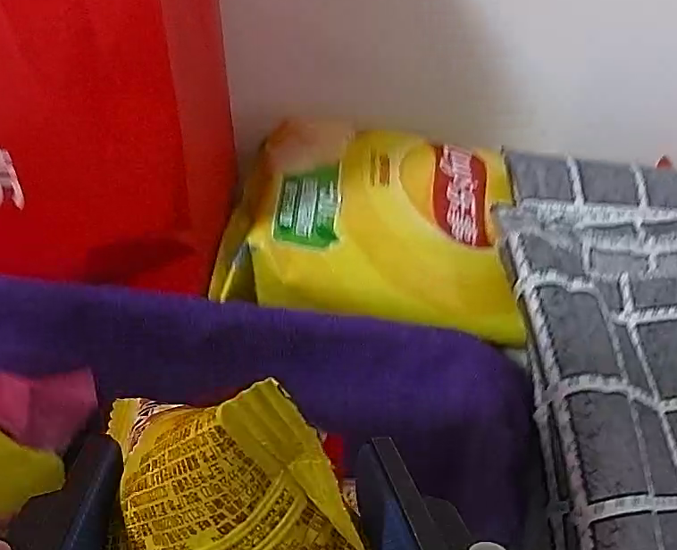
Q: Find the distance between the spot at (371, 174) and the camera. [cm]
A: 25.2
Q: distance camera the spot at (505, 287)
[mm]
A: 239
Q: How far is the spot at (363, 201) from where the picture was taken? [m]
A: 0.243
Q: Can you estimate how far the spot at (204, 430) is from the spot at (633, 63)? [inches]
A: 12.4
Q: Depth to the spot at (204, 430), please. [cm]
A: 9.2
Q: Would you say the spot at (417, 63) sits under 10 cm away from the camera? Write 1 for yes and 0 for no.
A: 0
